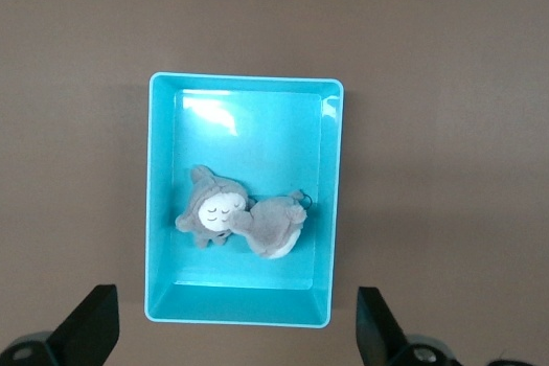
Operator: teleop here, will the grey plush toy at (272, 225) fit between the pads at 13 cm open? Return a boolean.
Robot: True
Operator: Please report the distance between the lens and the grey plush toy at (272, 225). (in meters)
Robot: About 0.535 m.
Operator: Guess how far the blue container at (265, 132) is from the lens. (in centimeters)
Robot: About 60.9 cm.
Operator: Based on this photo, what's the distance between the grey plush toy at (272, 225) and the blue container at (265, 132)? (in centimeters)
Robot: About 14.8 cm.
